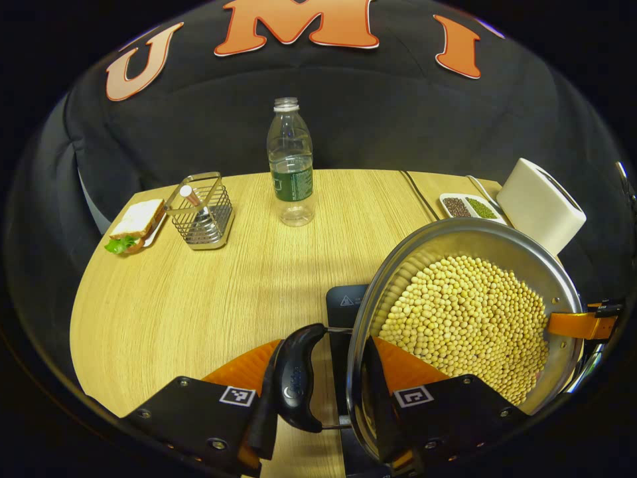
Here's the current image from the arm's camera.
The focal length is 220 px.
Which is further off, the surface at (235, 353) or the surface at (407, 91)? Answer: The surface at (407, 91)
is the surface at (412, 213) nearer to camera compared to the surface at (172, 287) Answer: No
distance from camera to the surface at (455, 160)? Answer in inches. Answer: 19.5 inches
